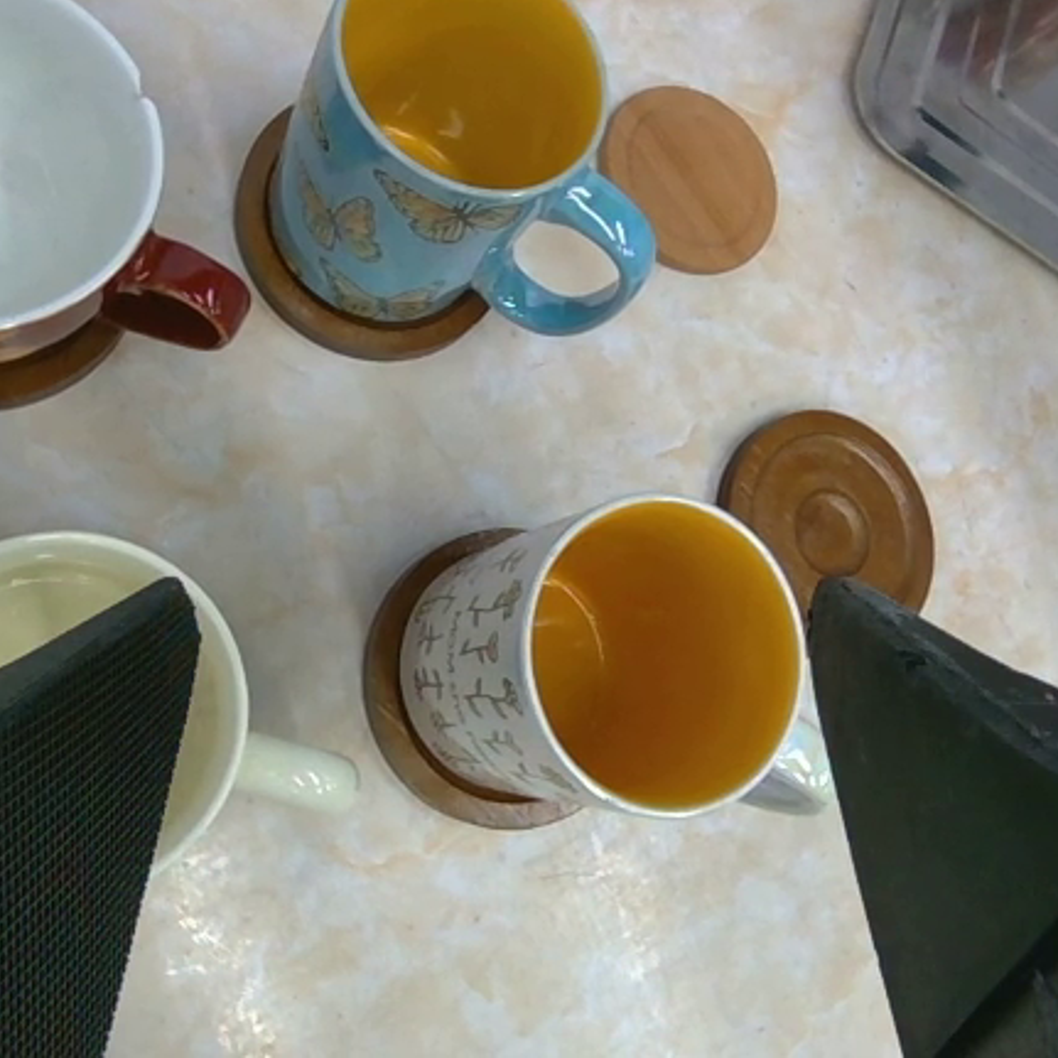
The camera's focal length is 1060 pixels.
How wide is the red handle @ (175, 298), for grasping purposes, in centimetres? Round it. Roughly 4 cm.
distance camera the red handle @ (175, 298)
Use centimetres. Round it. Roughly 31 cm.
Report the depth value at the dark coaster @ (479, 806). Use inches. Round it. Roughly 15 in.
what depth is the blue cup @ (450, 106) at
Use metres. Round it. Roughly 0.36 m.
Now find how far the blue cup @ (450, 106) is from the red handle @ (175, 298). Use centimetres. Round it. Roughly 12 cm.
